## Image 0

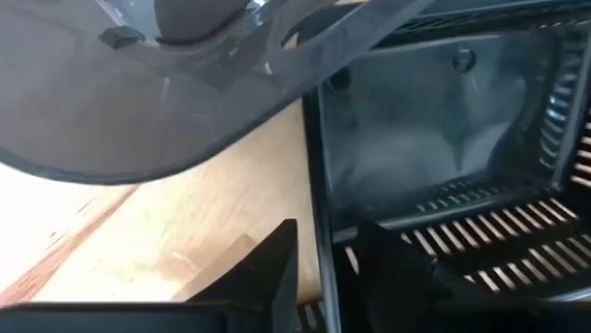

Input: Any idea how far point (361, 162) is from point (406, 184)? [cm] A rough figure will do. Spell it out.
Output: Three centimetres.
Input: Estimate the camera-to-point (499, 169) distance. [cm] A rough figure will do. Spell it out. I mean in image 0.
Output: Seventeen centimetres.
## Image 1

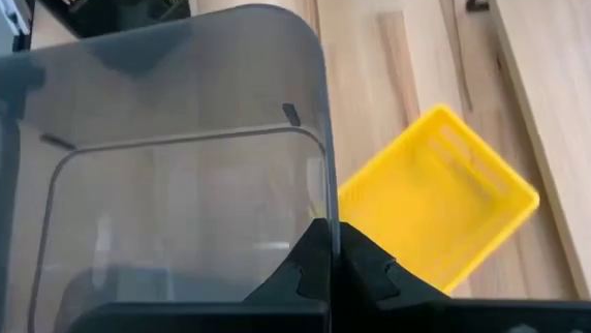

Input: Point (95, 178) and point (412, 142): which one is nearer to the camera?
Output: Point (95, 178).
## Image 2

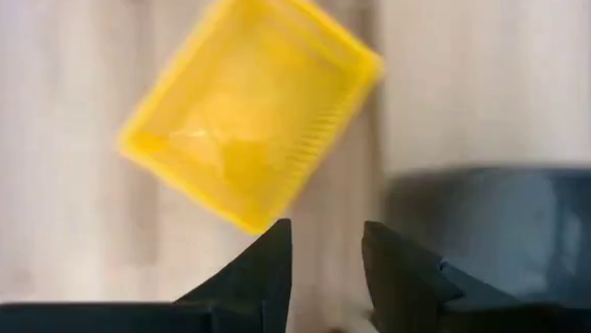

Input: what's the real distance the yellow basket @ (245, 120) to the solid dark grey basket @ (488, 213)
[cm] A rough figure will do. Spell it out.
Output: Twenty-four centimetres.
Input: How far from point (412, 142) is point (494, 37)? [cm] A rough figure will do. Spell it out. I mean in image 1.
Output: Sixteen centimetres.
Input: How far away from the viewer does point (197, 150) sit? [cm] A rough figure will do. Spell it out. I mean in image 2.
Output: Twenty-eight centimetres.
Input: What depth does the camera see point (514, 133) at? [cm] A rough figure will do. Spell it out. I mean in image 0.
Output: Sixteen centimetres.
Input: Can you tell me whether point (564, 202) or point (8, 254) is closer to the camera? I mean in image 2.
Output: Point (8, 254).
